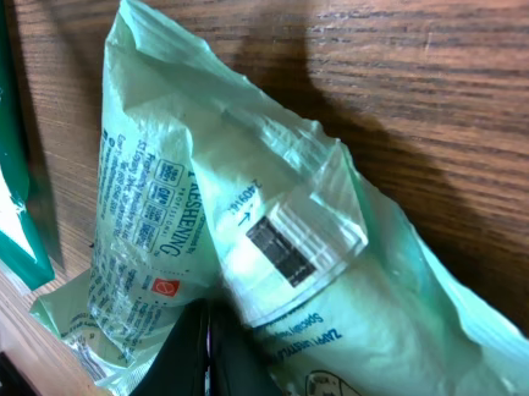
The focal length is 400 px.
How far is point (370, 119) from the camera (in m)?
0.07
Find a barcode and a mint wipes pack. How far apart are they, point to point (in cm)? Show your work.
Barcode: pixel (291, 263), depth ≈ 5.9 cm
Mint wipes pack: pixel (244, 218), depth ≈ 6.2 cm
Offset across the image ≈ 0.9 cm
Depth offset = 6.2 - 5.9 = 0.3 cm
Distance = √(offset across the image² + depth offset²) = √(0.9² + 0.3²) = 0.9 cm
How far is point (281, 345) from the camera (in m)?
0.07
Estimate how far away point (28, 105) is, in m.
0.16
